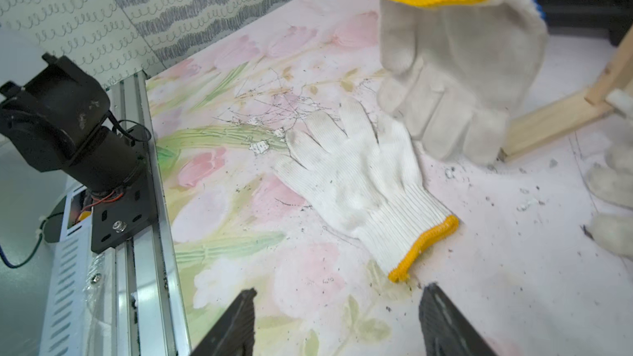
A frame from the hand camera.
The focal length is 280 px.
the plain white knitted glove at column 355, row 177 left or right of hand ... Right.
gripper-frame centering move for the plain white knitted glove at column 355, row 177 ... Right: 1.8 cm, down: 6.5 cm.
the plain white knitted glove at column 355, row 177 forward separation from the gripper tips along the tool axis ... 17.6 cm.
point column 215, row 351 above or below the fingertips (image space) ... Below.
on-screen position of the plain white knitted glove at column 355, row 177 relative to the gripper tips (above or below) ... Above.
